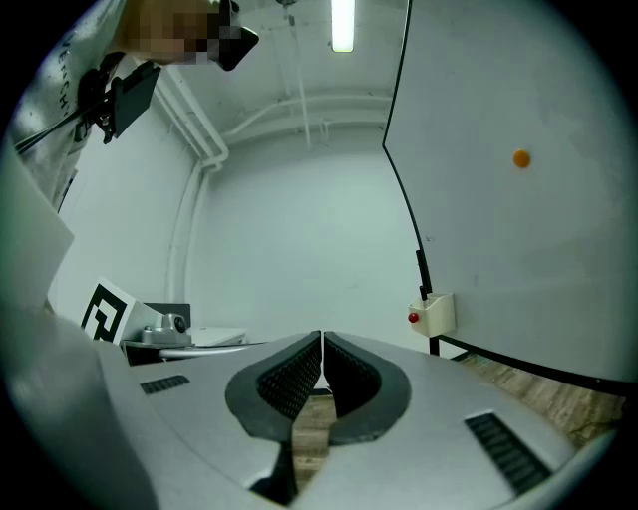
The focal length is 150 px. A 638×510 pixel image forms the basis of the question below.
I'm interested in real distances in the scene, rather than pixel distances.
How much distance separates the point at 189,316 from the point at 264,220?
1488mm

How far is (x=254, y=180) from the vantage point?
6.472ft

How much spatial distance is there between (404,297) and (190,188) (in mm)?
3074

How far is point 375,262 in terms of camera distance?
1.644 metres

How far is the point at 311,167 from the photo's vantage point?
198.5 centimetres

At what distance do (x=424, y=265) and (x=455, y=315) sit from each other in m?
0.239

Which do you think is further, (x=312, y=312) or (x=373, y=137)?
(x=373, y=137)

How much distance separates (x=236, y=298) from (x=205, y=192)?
1659 mm

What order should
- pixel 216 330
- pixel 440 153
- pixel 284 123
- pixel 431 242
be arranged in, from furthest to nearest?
pixel 284 123 → pixel 216 330 → pixel 431 242 → pixel 440 153

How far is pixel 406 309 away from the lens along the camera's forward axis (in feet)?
4.973

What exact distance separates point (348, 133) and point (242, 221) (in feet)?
7.368

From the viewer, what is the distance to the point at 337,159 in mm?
2018

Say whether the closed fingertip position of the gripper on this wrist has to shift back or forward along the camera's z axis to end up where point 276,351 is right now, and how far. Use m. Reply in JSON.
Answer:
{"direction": "back", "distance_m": 0.035}

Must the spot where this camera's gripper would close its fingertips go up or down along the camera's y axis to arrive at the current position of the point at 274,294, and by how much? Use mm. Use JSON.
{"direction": "down", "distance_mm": 398}

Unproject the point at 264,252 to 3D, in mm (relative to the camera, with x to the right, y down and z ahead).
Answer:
(-672, -16, 1718)

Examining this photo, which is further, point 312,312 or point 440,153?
point 312,312

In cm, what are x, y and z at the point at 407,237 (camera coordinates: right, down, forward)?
(105.1, -20.0, 170.5)

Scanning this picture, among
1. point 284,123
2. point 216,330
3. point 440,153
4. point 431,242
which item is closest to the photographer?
point 440,153

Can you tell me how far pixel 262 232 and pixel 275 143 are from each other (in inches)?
64.17

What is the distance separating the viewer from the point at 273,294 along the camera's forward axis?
63.24 inches

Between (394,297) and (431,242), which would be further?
(394,297)

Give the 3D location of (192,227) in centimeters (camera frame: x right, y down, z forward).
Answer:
(-175.6, -35.9, 168.2)

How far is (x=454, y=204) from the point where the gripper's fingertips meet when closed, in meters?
0.541

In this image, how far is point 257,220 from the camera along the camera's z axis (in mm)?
1816

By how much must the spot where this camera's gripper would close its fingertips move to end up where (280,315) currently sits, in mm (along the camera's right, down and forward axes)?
(-441, 621, 1449)

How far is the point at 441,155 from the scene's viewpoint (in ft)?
1.217

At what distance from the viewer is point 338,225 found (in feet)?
5.759
